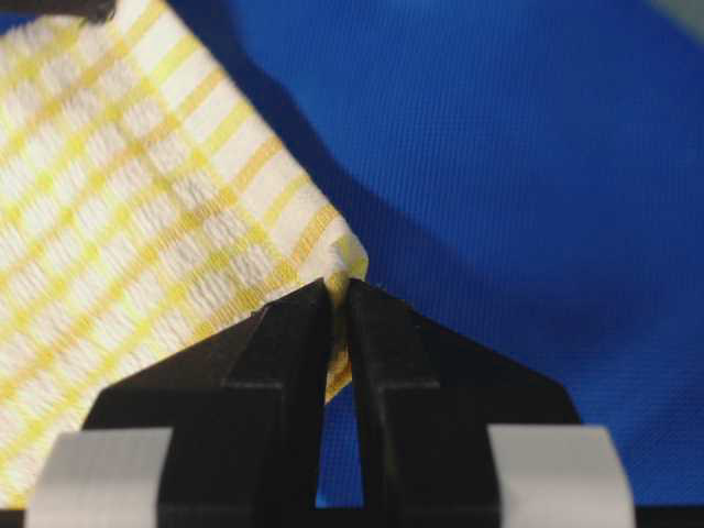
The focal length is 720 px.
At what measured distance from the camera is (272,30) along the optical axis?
0.213 meters

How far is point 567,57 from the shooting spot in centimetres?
19.5

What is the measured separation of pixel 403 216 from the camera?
191 millimetres

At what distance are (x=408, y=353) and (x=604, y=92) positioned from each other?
0.408ft

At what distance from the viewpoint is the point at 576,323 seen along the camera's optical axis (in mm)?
176

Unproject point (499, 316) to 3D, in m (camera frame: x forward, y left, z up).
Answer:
(0.180, -0.038, -0.011)

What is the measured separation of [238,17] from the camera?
21.6cm

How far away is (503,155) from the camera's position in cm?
19.1

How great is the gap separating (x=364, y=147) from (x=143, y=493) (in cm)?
14.4

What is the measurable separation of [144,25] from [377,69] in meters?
0.067

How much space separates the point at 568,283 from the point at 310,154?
0.077 meters

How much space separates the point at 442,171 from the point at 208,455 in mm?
135

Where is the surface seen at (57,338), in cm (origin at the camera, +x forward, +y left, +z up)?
(18.8, 7.6, -1.7)

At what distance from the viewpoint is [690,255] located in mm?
177

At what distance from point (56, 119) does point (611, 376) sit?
0.532 feet

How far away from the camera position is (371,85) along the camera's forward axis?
203mm

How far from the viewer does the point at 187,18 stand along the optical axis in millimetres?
217

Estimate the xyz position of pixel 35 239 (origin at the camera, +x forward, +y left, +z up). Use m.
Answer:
(0.194, 0.085, 0.009)
